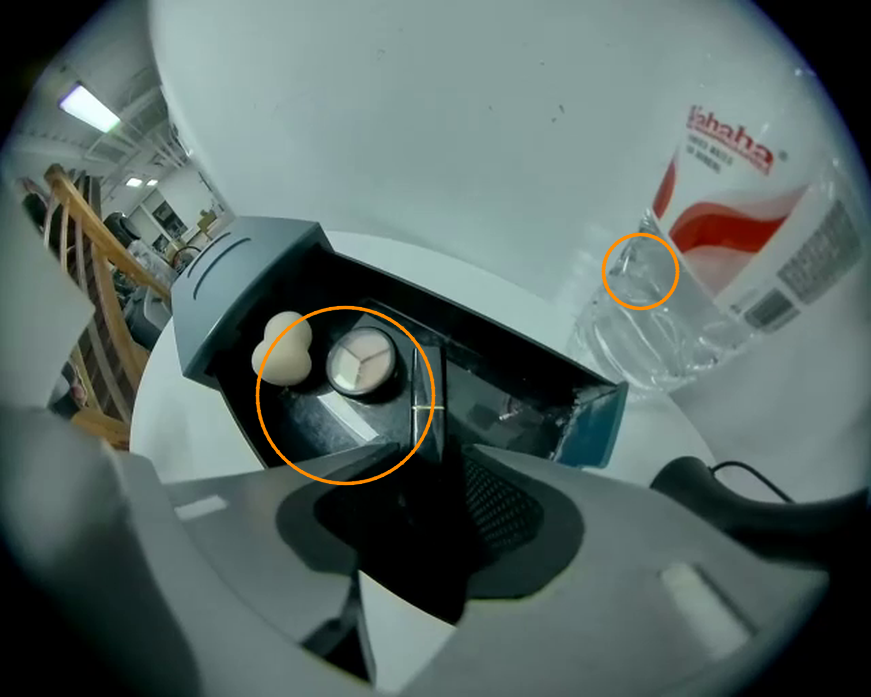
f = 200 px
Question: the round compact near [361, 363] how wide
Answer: Close to 1.9 inches.

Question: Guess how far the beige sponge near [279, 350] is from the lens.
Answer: It's about 4.6 inches away.

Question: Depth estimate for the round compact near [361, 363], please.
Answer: The round compact near [361, 363] sits about 5.1 inches away.

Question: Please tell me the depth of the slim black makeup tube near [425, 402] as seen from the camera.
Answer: Depth: 4.5 inches.

